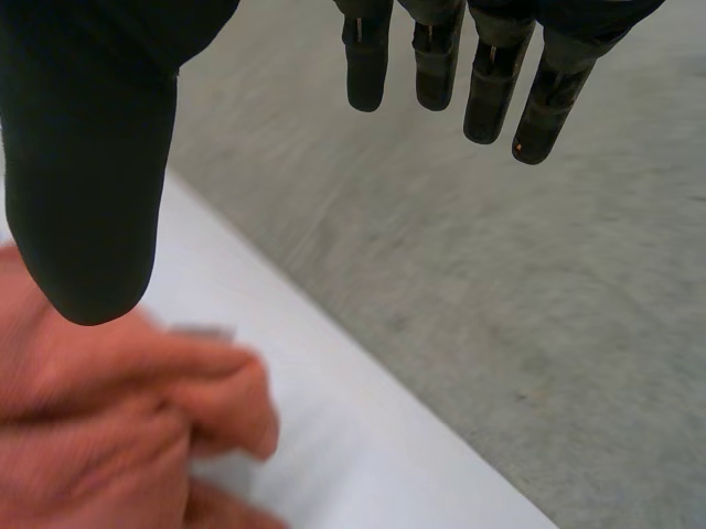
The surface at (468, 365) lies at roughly 64.0 centimeters from the camera.
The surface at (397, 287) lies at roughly 67.3 centimeters from the camera.
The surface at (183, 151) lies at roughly 80.8 centimeters from the camera.
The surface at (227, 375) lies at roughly 30.9 centimeters from the camera.
